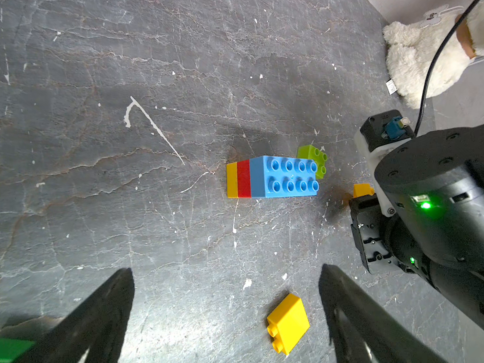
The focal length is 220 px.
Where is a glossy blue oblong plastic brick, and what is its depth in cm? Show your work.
Position in the image: (281, 176)
Edges: (284, 157), (284, 196)
Size in pixels = 196 − 157 = 39 px
True size ≈ 3.1 cm
Depth = focal length × true size / size in pixels = 220 × 3.1 / 39 = 17.5 cm
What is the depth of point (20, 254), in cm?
13.5
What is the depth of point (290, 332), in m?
0.218
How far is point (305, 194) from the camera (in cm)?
19.4
